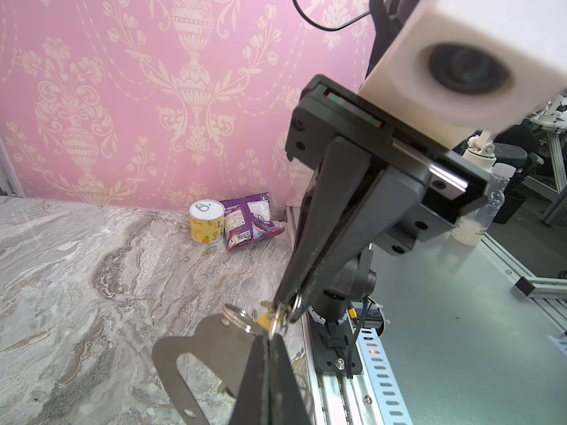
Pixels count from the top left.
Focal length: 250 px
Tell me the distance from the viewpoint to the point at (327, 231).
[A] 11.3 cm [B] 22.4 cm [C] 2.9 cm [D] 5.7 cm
A
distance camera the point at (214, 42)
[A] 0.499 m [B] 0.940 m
A
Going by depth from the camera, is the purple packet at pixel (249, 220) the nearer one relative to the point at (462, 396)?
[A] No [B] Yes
A
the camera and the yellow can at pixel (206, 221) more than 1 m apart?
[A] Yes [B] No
B
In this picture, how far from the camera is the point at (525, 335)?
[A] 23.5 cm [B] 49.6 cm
B
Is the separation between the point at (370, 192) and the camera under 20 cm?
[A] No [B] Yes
B
